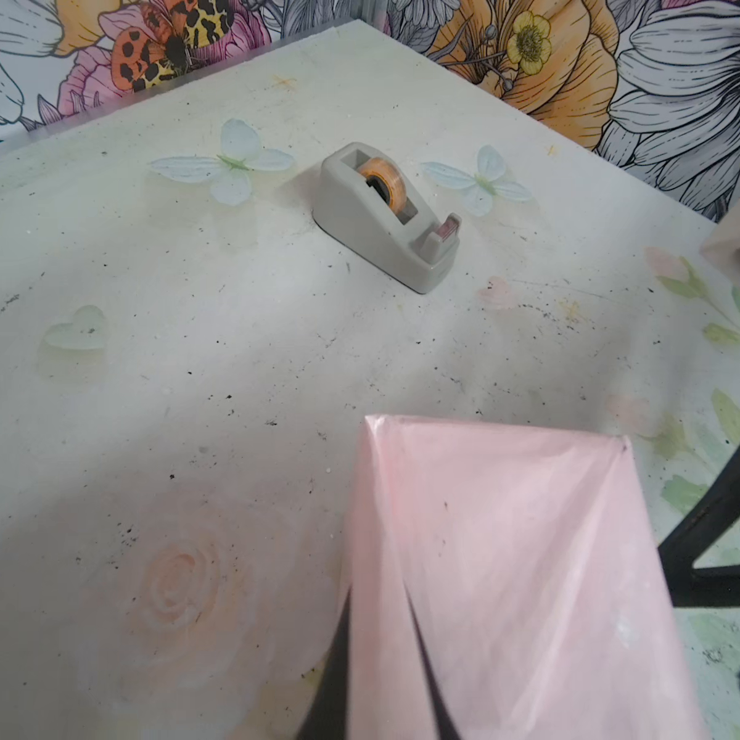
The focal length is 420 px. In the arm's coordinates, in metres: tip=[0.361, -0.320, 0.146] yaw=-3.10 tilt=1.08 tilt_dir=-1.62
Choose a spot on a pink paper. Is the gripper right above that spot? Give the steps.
Pink paper: pixel (498, 520)
Where the gripper would land: (331, 636)
Offset right in the picture ≈ 0.032 m
Offset up in the picture ≈ 0.016 m
Picture right, in the arm's axes = (cos(yaw), sin(yaw)) = (cos(-3.10), sin(-3.10)) = (-0.999, -0.042)
Picture up, in the arm's axes = (-sin(yaw), cos(yaw)) = (0.042, -0.999)
Move = offset right × picture right + offset up × picture up = 0.032 × (-0.999, -0.042) + 0.016 × (0.042, -0.999) = (-0.031, -0.017) m
Goal = tip + move = (0.361, -0.320) + (-0.031, -0.017) = (0.330, -0.337) m
Distance to move = √((-0.031)² + (-0.017)²) = 0.035 m
Lined up (within 0.02 m)? 0.035 ≥ 0.02, so no
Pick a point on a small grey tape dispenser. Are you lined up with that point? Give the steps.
Small grey tape dispenser: pixel (412, 245)
Where the gripper would land: (331, 636)
Offset right in the picture ≈ 0.047 m
Offset up in the picture ≈ 0.230 m
Picture right, in the arm's axes = (cos(yaw), sin(yaw)) = (cos(-3.10), sin(-3.10)) = (-0.999, -0.042)
Picture up, in the arm's axes = (-sin(yaw), cos(yaw)) = (0.042, -0.999)
Move = offset right × picture right + offset up × picture up = 0.047 × (-0.999, -0.042) + 0.230 × (0.042, -0.999) = (-0.037, -0.232) m
Goal = tip + move = (0.361, -0.320) + (-0.037, -0.232) = (0.324, -0.552) m
Distance to move = √((-0.037)² + (-0.232)²) = 0.235 m
Lined up (within 0.02 m)? 0.235 ≥ 0.02, so no
